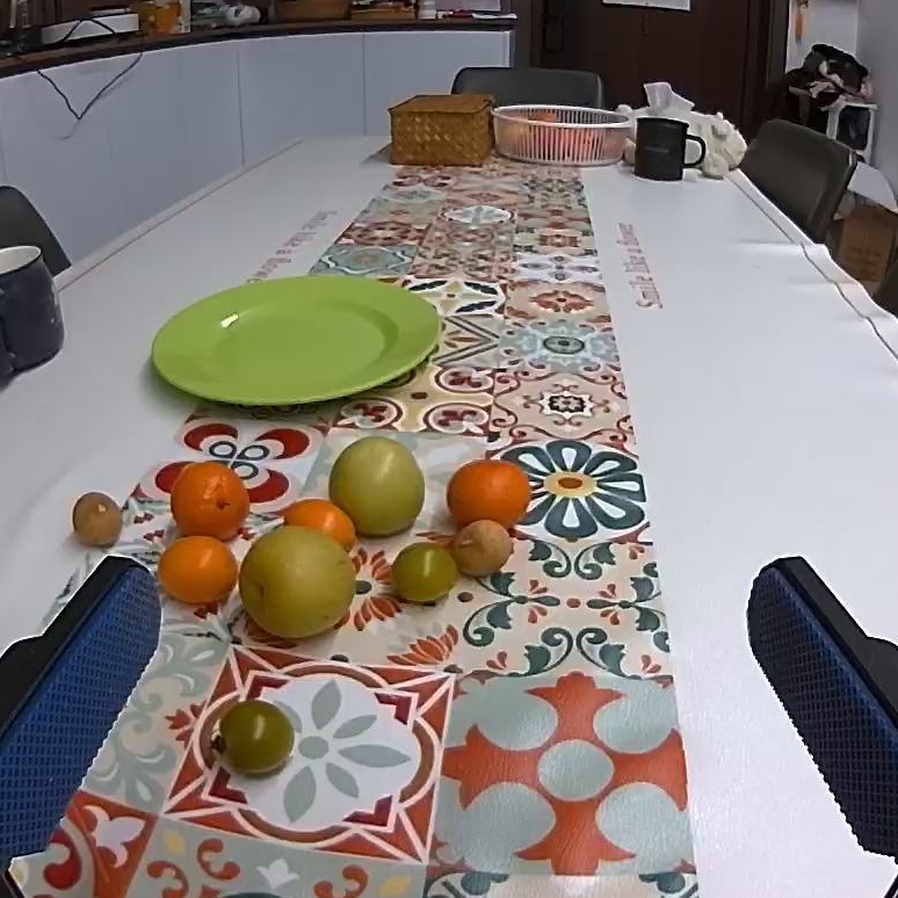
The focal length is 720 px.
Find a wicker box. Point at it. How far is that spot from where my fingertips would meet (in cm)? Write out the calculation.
Where the fingertips would meet: pixel (461, 545), depth ≈ 12.9 cm
Wicker box: pixel (434, 128), depth ≈ 114.2 cm
Ahead = object depth − fingertip depth = 114.2 − 12.9 = 101.3 cm
Right of the fingertips ≈ -3.6 cm
Down from the fingertips ≈ -39.9 cm
Distance = √(ahead² + right² + down²) = √(101.3² + (-3.6)² + (-39.9)²) = 108.9 cm
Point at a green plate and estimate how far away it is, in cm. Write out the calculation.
Position in the image: (325, 338)
Opposite edges: (152, 355), (440, 326)
Size in pixels = √((440 − 152)² + (355 − 326)²) = 289 px
Real size ≈ 21.5 cm
Depth = focal length × real size / size in pixels = 720 × 21.5 / 289 = 53.6 cm
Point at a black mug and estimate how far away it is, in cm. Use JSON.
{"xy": [9, 301], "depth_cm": 47.7}
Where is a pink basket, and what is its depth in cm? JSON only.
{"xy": [537, 134], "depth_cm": 116.8}
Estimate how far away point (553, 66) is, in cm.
249.3
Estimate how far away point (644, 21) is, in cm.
237.6
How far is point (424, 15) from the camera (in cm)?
220.6
